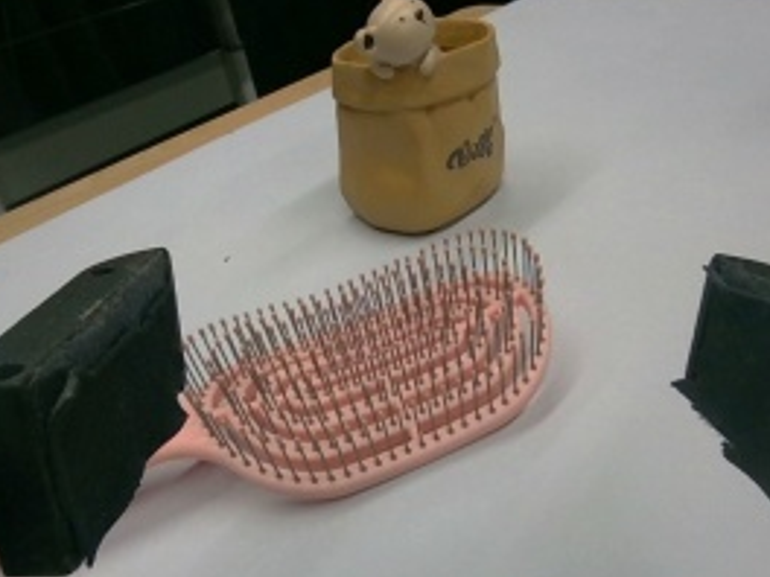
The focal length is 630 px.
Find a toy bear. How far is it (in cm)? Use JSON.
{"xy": [392, 42], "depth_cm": 24.3}
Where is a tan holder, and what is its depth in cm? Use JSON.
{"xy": [418, 120], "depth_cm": 26.8}
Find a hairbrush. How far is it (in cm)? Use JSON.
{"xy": [354, 380], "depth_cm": 20.7}
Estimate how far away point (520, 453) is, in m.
0.191
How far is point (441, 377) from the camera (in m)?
0.202
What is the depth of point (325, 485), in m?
0.185
